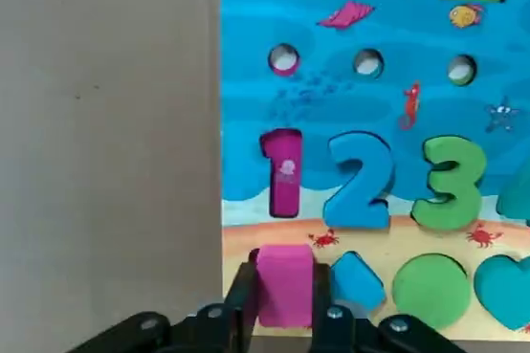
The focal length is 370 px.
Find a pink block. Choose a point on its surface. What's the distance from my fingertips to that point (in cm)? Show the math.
Where the fingertips would meet: pixel (286, 283), depth ≈ 15.6 cm
Pink block: pixel (283, 265), depth ≈ 14.9 cm
Forward = object depth − fingertip depth = 14.9 − 15.6 = -0.7 cm
Right of the fingertips ≈ -0.1 cm
Down from the fingertips ≈ -1.0 cm
Distance = √(forward² + right² + down²) = √((-0.7)² + (-0.1)² + (-1.0)²) = 1.2 cm
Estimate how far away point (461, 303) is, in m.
0.168
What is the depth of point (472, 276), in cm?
17.1
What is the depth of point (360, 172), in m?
0.152
